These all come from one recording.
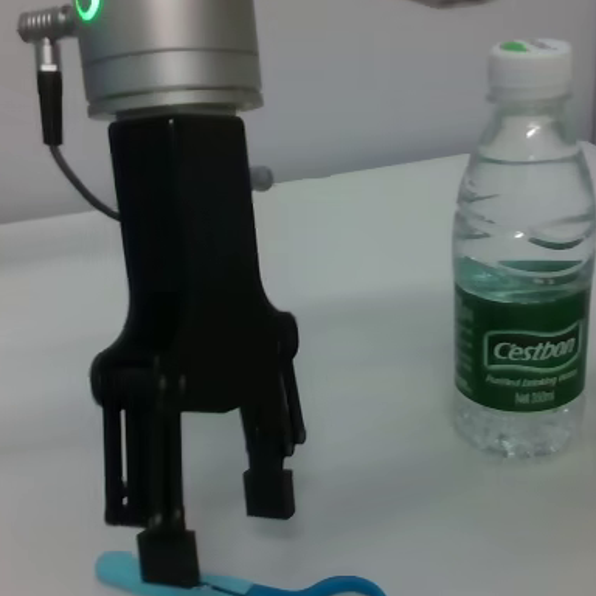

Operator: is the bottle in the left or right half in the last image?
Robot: right
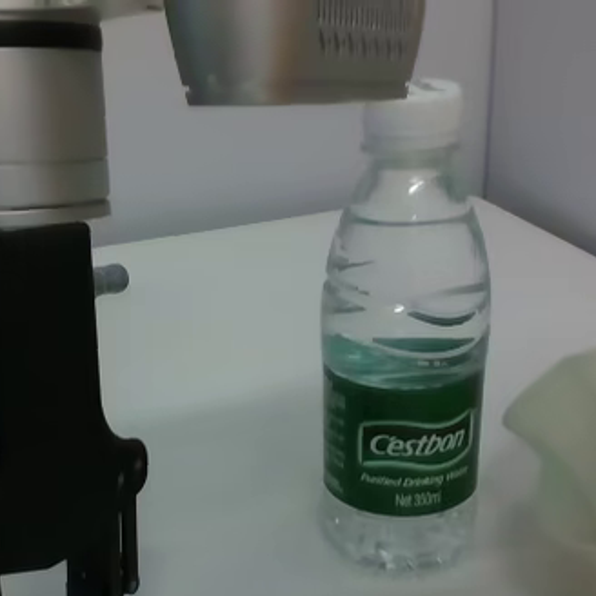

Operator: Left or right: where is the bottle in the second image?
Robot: right
